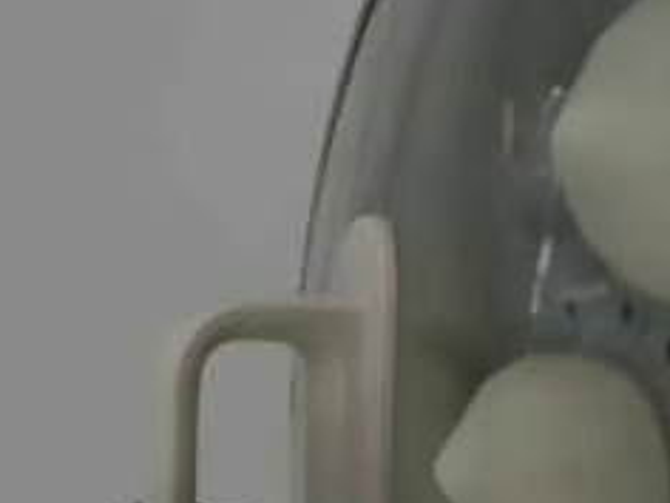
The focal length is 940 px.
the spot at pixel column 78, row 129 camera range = 476mm
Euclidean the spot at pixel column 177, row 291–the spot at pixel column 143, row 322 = 24mm
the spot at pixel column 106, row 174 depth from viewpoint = 478mm
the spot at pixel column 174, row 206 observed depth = 485mm
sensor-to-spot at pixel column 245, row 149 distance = 496mm
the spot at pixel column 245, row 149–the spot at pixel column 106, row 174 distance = 74mm
